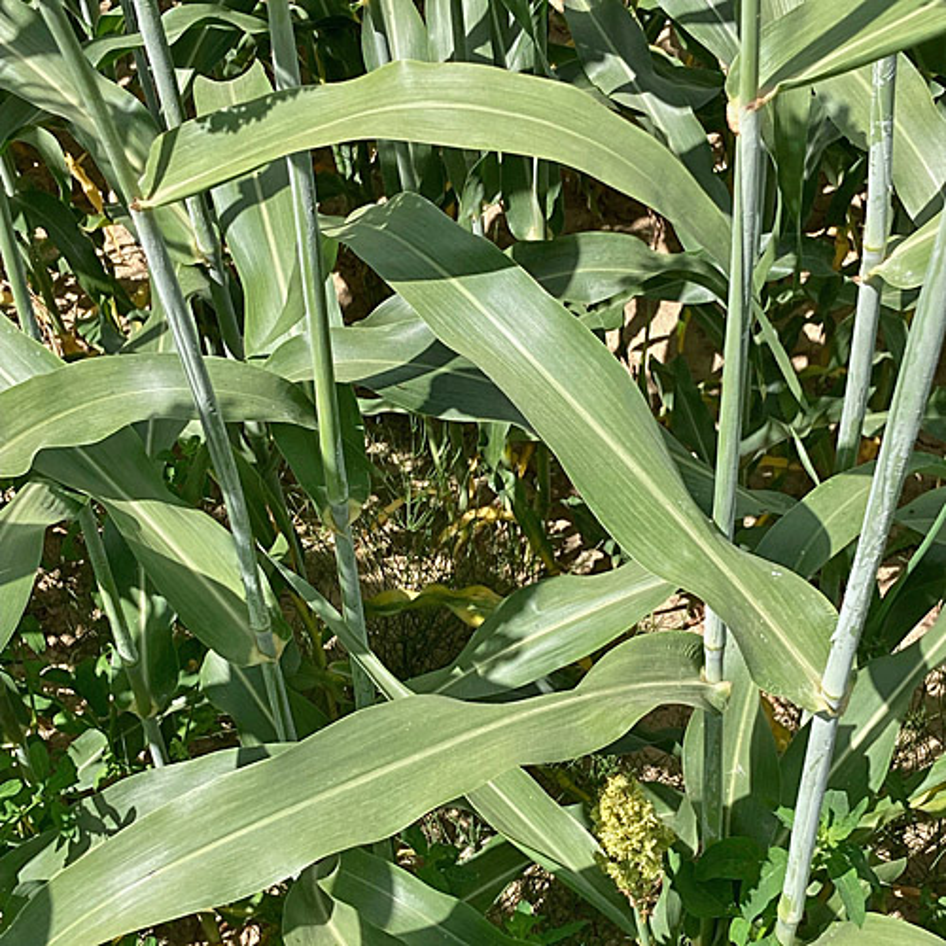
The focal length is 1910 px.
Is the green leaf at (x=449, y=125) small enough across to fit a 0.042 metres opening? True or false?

False

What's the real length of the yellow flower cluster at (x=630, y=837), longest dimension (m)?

0.10 metres

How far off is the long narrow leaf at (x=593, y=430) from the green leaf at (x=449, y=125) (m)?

0.27 metres

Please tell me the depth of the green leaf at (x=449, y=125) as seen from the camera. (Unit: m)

1.42 metres

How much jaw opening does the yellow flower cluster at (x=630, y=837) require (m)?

0.06 metres

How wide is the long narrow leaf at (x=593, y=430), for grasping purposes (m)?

0.08 metres

